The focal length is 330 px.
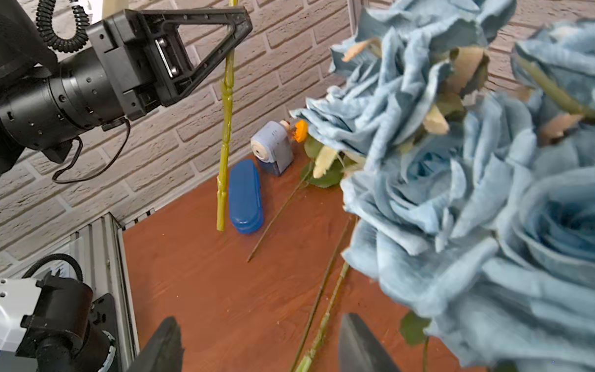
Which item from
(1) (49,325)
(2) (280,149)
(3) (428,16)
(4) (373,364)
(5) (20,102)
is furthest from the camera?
(2) (280,149)

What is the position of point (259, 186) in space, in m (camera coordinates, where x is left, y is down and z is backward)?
(0.077, -0.001, -0.634)

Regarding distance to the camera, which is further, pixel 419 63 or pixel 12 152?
pixel 12 152

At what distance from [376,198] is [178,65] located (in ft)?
0.59

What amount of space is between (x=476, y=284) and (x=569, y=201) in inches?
1.46

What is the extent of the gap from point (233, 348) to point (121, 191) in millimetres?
433

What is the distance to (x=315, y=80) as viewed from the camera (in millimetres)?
844

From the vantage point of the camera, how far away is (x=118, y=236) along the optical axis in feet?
2.24

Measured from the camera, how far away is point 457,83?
155 mm

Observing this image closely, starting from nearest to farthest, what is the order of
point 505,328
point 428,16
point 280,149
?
point 505,328, point 428,16, point 280,149

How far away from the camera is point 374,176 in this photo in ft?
0.46

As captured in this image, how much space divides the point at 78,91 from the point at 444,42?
0.24 meters

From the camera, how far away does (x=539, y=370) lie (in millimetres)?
103

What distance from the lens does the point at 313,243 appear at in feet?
1.82

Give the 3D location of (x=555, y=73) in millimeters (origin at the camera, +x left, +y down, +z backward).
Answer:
(-96, -41, -132)

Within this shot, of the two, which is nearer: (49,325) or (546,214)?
(546,214)

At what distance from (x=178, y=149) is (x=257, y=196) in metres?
0.25

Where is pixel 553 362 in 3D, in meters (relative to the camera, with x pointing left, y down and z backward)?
(-0.064, 0.041, -0.099)

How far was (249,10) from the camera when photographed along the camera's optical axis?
0.66 m

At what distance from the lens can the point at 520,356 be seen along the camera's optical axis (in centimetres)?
10.2

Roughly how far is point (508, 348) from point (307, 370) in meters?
0.38

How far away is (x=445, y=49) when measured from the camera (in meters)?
0.15
